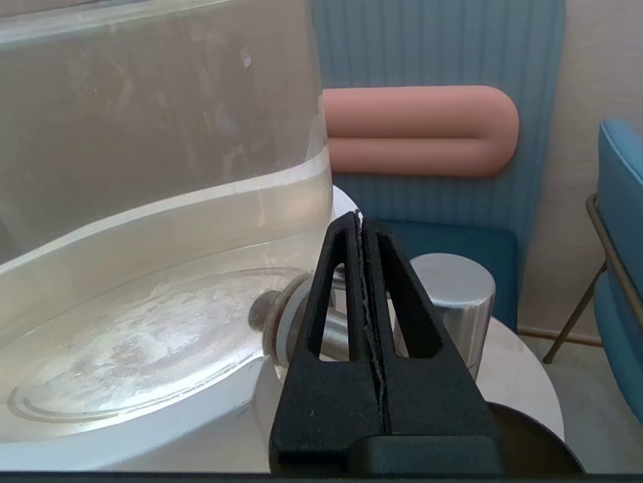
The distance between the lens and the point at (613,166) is 0.701 m.
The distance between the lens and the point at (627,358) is 0.797 m.
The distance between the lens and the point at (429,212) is 1.178 m.
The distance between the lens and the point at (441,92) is 0.989 m.
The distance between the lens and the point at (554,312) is 1.245 m.
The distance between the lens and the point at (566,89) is 0.929 m.
